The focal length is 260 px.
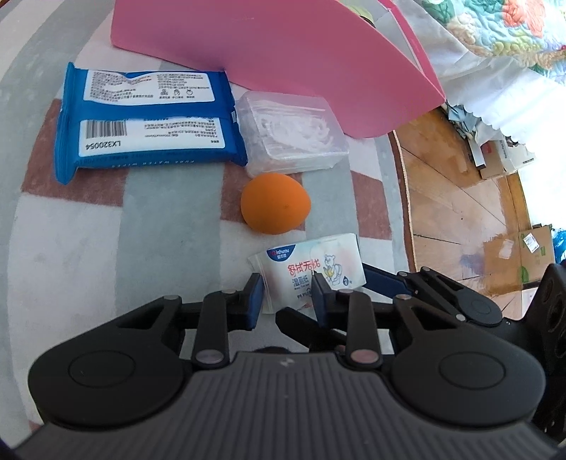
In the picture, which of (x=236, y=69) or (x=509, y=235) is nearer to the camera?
(x=236, y=69)

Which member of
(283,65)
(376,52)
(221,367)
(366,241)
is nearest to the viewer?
(221,367)

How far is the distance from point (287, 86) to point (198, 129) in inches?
3.74

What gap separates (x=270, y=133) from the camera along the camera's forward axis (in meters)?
0.172

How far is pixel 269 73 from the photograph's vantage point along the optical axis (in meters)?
0.187

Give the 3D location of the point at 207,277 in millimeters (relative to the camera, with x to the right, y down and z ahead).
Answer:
(-47, 34, 151)

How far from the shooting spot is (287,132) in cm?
18.1

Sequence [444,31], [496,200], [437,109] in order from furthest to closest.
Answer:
[496,200] > [437,109] > [444,31]

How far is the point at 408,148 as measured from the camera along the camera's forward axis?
371 mm

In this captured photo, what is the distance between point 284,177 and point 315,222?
0.061m

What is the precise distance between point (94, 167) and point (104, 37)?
0.422 feet

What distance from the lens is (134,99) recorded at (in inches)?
5.03

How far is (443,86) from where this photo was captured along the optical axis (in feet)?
1.527

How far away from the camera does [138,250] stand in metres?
0.131

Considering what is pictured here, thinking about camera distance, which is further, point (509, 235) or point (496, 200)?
point (509, 235)

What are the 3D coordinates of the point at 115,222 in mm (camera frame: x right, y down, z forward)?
(-95, 1, 127)

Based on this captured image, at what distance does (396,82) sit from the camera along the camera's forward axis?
186 mm

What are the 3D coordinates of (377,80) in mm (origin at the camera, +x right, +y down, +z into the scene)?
(76, -115, 187)

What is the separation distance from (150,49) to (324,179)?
18.4 cm

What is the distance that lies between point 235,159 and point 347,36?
0.117 m

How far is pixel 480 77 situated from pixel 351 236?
0.566m

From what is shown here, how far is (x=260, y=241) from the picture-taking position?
17.8 centimetres

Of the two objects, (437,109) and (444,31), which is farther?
(437,109)
